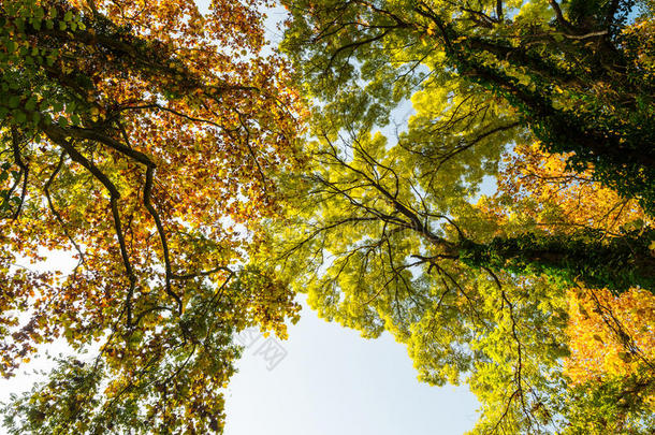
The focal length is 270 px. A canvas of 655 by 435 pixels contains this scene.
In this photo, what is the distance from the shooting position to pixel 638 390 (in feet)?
17.9

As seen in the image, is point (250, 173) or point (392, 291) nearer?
point (250, 173)

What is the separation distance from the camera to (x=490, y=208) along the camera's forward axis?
9844 millimetres

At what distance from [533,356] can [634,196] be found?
4.70 metres

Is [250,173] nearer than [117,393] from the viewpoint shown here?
No

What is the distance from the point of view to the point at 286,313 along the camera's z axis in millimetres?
5652

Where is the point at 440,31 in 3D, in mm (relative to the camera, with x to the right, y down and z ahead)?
(2022, -3316, 4816)

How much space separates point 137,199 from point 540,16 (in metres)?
10.3

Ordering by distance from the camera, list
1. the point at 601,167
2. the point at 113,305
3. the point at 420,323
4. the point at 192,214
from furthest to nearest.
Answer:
1. the point at 420,323
2. the point at 192,214
3. the point at 113,305
4. the point at 601,167

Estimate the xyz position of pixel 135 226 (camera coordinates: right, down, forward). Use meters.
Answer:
(-4.21, 0.19, 5.93)

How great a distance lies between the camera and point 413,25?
5.62m

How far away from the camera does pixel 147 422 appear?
4.32 meters

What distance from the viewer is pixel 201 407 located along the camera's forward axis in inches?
184

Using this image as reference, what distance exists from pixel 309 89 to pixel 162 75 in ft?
12.4

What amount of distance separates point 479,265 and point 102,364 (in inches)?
281

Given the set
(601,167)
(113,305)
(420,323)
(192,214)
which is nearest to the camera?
(601,167)

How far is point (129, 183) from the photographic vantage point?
5.51 metres

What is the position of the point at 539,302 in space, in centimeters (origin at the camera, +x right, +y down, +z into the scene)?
(631, 252, 803)

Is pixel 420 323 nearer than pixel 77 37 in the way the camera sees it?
No

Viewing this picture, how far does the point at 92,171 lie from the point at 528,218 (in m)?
9.90

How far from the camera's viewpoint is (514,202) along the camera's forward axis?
859cm

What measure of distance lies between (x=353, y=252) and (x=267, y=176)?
4.33 metres

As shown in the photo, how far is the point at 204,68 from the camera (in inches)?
224
